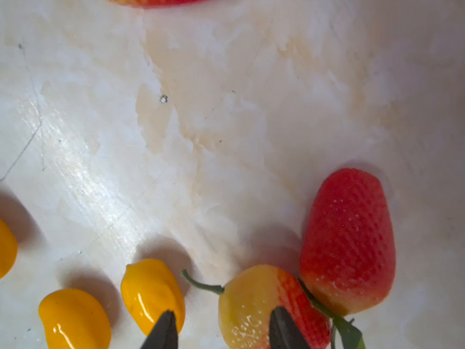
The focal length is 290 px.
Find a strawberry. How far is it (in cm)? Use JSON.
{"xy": [347, 253], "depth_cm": 12.0}
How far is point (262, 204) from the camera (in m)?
0.143
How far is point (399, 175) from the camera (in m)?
0.143
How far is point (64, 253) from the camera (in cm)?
14.4
